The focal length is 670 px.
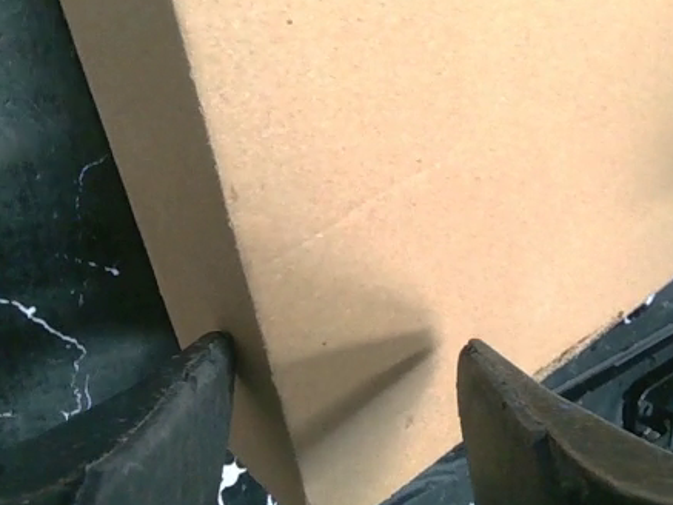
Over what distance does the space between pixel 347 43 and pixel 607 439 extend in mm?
77

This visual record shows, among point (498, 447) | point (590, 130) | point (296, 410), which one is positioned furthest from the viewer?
point (590, 130)

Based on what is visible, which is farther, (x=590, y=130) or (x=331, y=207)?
(x=590, y=130)

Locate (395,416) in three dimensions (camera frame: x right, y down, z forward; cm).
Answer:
(1.4, 3.9, 15.5)

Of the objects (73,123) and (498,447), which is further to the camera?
(73,123)

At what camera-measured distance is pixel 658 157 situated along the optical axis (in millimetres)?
193

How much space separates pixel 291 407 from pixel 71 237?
6.9 cm

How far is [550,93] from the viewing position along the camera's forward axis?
15.4 cm

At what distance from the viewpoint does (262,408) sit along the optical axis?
14.2cm

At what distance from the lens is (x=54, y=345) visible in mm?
166

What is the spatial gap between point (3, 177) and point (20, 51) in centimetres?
2.7

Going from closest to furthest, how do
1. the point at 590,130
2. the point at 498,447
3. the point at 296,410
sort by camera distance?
the point at 498,447
the point at 296,410
the point at 590,130

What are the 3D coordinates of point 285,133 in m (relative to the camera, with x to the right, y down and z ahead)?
(-0.009, -0.020, 0.116)

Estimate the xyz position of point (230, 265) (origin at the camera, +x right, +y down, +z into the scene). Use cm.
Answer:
(-1.9, 0.2, 12.3)

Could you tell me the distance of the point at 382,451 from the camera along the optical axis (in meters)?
0.157

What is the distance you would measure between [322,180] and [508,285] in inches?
2.66

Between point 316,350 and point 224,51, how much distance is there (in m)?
0.061

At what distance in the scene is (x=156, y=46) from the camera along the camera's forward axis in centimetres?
10.9

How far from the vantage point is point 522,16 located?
141 mm

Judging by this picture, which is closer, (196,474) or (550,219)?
(196,474)

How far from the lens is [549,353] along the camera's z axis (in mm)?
189

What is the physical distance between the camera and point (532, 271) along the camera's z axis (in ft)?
0.561
